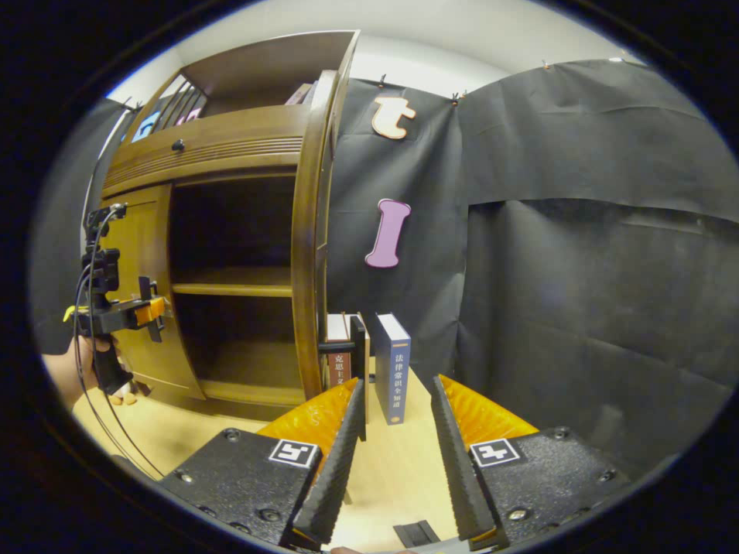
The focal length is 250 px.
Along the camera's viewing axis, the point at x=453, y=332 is 44.6 inches out.
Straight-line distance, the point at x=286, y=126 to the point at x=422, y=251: 33.1 inches.
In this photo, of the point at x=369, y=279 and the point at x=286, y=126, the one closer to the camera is the point at x=286, y=126.
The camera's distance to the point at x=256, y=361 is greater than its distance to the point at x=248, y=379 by 3.4 inches.
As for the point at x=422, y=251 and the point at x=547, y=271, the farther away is the point at x=422, y=251.
